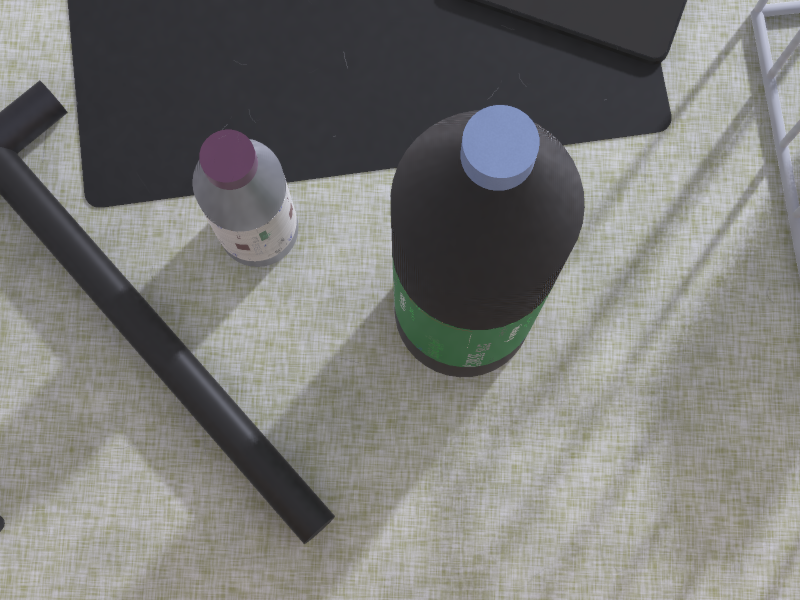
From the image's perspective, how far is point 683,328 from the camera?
766 millimetres

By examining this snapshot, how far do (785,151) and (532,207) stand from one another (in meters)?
0.35

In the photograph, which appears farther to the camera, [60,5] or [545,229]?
[60,5]

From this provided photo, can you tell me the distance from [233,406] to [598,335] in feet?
0.77

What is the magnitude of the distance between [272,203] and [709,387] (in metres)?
0.30

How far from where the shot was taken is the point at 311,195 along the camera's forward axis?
786mm

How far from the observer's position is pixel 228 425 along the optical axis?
0.73 meters

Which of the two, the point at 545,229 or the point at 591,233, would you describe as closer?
the point at 545,229

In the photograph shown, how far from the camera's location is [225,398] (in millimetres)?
736

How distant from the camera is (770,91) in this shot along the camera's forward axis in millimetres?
791

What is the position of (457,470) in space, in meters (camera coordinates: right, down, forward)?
(0.036, 0.106, 0.747)

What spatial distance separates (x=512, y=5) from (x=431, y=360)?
9.93 inches

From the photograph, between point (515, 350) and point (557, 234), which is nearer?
point (557, 234)

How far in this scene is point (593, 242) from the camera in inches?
30.64

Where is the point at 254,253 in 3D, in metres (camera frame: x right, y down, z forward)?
(-0.090, -0.029, 0.743)

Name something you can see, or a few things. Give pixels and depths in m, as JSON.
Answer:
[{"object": "bottle", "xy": [479, 236], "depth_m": 0.504}]

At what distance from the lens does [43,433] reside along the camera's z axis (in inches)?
29.63

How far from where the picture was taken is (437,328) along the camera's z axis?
2.065 ft
